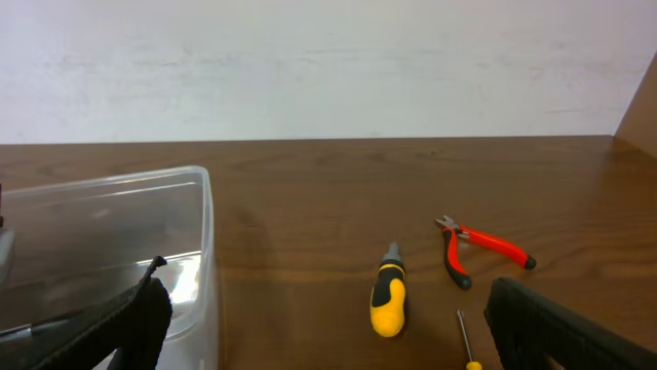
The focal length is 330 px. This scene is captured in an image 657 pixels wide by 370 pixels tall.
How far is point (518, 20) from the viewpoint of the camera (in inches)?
20.18

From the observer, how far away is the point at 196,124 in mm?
593

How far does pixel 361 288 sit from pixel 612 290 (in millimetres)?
232

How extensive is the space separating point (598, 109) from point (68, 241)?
81.5 centimetres

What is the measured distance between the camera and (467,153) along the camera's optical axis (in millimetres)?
559

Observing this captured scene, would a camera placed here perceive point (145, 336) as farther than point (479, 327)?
No

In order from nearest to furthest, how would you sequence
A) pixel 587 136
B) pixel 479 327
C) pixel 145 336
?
pixel 145 336
pixel 479 327
pixel 587 136

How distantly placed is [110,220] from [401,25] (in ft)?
1.551

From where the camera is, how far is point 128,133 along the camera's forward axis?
600 mm

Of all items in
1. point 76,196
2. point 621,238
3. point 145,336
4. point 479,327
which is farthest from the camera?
point 621,238

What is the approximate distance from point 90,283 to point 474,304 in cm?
36.4

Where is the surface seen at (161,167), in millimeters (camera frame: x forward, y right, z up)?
(531, -262, 27)

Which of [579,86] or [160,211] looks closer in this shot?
[160,211]

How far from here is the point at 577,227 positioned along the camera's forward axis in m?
0.386

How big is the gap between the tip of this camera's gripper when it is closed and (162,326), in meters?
0.045

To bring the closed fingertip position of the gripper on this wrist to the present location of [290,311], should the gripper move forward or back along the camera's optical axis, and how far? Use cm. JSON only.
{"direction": "forward", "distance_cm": 19.8}

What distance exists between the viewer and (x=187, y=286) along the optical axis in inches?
12.50

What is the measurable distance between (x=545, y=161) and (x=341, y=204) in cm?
35.1

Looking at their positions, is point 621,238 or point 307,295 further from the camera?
point 621,238

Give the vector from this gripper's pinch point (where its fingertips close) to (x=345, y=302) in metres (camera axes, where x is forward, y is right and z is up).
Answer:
(0.206, 0.018, -0.073)

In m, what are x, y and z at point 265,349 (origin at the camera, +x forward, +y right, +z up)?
(0.262, -0.047, -0.131)

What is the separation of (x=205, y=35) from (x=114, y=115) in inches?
8.89

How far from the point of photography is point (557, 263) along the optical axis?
337mm

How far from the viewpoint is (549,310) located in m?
0.072

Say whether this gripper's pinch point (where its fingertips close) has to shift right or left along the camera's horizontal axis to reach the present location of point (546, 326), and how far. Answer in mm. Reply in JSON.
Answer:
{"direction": "right", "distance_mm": 48}

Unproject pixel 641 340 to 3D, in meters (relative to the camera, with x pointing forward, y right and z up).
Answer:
(0.263, 0.251, -0.125)

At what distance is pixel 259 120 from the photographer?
592 mm
